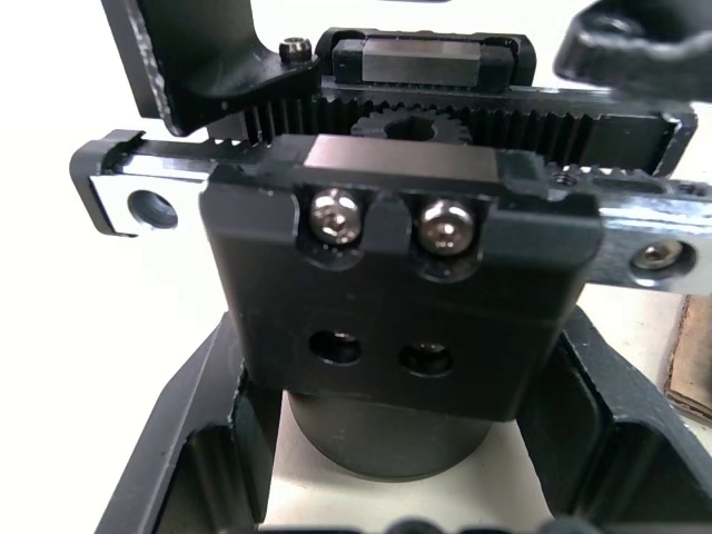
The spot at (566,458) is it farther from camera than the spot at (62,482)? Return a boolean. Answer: false
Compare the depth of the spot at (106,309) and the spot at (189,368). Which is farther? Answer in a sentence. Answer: The spot at (106,309) is the farther one.
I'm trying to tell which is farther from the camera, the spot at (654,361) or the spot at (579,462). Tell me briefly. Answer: Looks like the spot at (654,361).
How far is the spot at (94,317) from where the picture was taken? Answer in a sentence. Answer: The camera is 4.6 in from the spot at (94,317).
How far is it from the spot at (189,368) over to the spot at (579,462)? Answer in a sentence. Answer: The distance is about 2.3 in.
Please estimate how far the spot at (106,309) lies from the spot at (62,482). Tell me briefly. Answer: Approximately 1.8 in.
